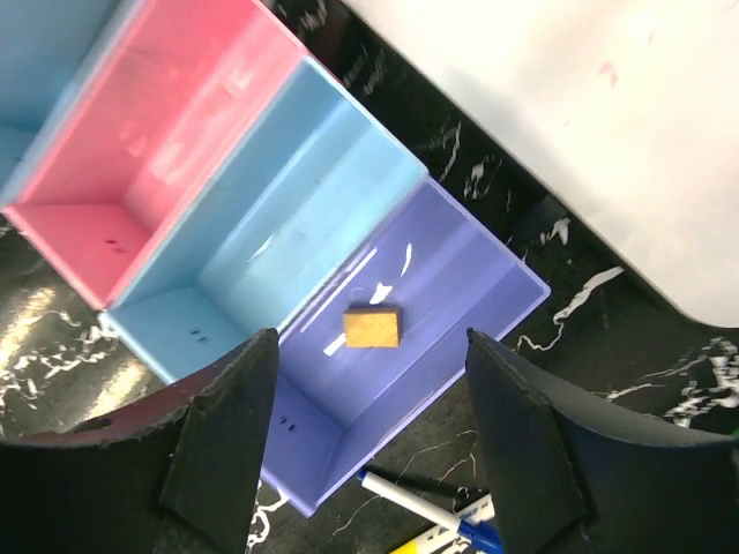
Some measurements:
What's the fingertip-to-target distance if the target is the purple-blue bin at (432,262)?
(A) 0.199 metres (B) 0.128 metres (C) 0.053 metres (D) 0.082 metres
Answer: B
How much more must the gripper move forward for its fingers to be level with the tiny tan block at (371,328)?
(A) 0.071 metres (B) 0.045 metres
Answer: A
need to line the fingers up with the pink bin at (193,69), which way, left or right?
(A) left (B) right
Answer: A
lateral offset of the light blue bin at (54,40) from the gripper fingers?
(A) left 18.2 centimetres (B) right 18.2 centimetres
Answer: A
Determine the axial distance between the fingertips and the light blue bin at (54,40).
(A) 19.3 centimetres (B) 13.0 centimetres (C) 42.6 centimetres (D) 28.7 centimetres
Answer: A
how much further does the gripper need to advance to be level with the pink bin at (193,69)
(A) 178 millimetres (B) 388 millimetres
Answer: A
